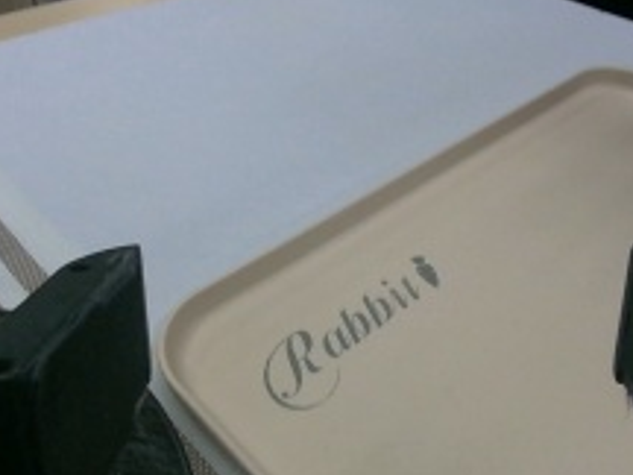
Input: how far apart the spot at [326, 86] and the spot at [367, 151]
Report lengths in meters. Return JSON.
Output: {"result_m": 0.081}
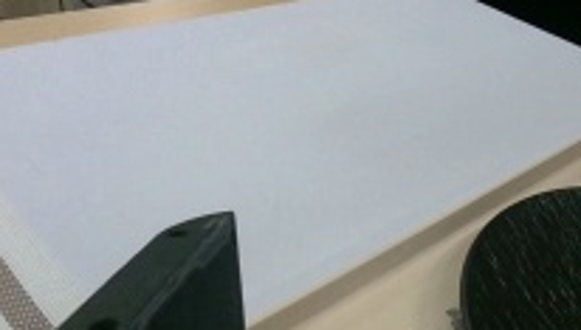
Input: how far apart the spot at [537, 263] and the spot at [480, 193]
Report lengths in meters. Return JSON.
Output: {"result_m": 0.066}
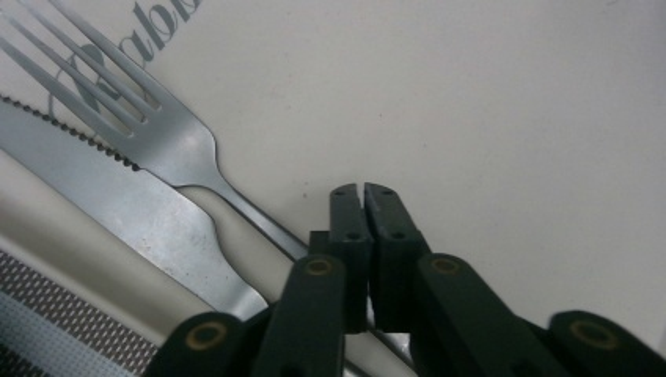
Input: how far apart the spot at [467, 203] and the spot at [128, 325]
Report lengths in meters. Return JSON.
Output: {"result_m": 0.117}
